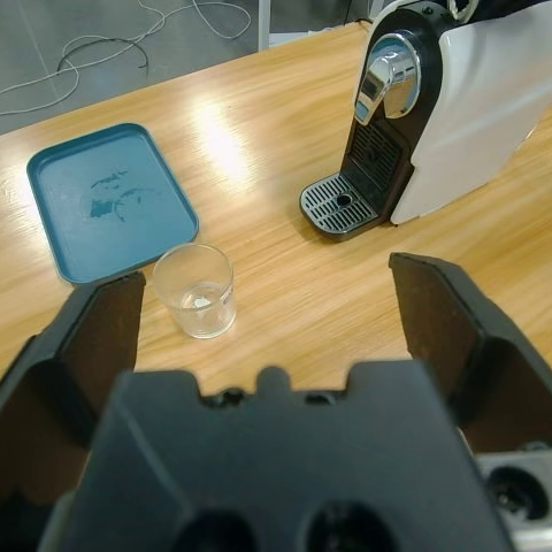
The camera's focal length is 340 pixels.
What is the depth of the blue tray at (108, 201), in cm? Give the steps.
True size ≈ 17.4 cm
Edges: (43, 224), (175, 179)
Size in the image = √((175 - 43)² + (224 - 179)²) = 139 px
Depth = focal length · true size / size in the image = 340 · 17.4 / 139 = 42.6 cm
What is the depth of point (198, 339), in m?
0.368
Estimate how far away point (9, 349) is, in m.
0.361
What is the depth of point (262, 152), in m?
0.491
